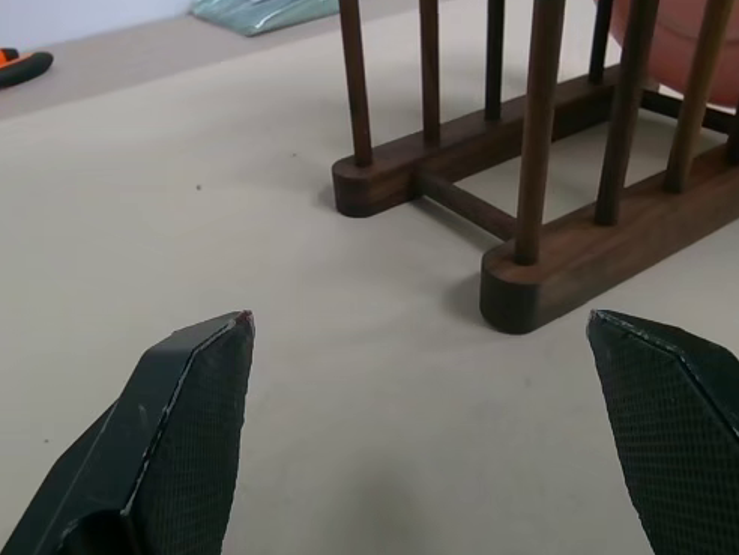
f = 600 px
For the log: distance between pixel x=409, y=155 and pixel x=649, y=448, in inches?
About 7 in.
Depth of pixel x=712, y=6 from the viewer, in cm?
About 18 cm.
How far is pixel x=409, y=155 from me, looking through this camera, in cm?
About 26 cm.
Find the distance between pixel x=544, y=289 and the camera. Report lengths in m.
About 0.18 m.
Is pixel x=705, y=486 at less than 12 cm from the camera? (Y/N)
Y.
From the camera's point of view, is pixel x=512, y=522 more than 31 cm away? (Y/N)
N.
